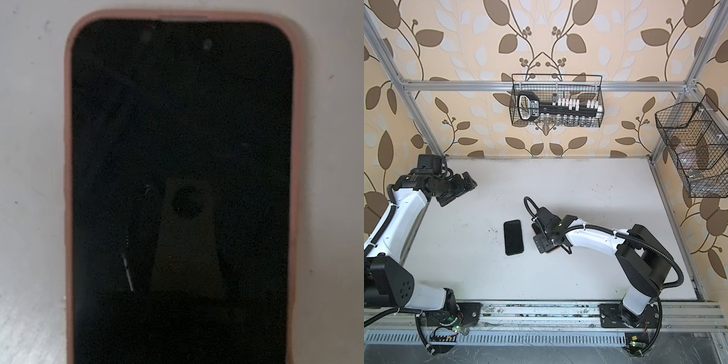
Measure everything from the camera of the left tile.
What's the depth to the phone at pixel (180, 258) in cm? No need to be exact.
Answer:
13 centimeters
Measure the straight-line distance from the point at (29, 359) to the point at (131, 265). Give it in cm. No need to be exact.
Answer:
5 centimeters
What's the distance to the point at (11, 8) from the camera position in cm? No need to be exact.
Answer:
14 centimeters
What's the camera's distance to the point at (131, 265) in cm? No need to be exact.
Answer:
13 centimeters
From where this photo was taken, how far away is the point at (259, 181) in cm? No need to be exact.
Answer:
13 centimeters
